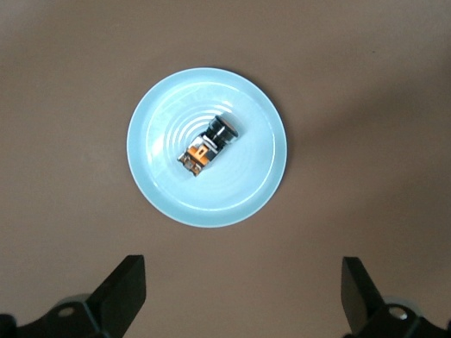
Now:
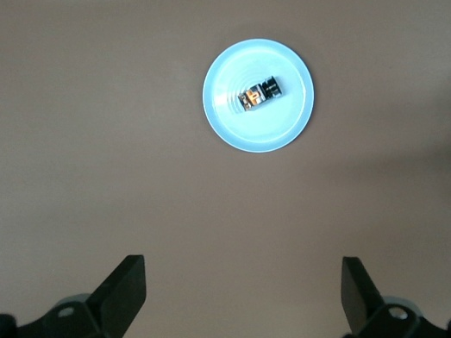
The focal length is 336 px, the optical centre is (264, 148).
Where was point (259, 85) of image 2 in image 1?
[204, 135]
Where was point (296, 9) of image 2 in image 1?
[219, 12]
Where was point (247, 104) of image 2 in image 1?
[196, 166]
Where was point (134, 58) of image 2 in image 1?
[24, 148]
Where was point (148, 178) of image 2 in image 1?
hidden
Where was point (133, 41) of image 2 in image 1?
[13, 127]
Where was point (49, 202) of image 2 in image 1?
out of view
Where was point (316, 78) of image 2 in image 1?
[278, 97]
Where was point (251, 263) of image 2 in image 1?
out of view
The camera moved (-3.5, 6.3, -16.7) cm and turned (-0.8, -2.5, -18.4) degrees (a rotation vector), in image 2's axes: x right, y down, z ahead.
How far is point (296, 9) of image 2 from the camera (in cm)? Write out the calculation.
Same point in image 1: (219, 12)
Lens distortion: small
With the camera's turn undone = (219, 12) rotated by (0.8, 2.5, 18.4) degrees = (279, 2)
Shift in x = 279 - 296 = -17 px
Pixels from centre = 279 - 264 = 15 px
Depth = (focal length * move right - pixels from centre * move ahead) / shift = (336 * (-3.5) - 15 * (-16.7)) / (-17) = (-1176 - (-250.5)) / (-17) = -925.5 / (-17) = 54.4 cm
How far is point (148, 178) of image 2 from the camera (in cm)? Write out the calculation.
Same point in image 1: hidden, so can't triangulate
Depth: about 61.7 cm
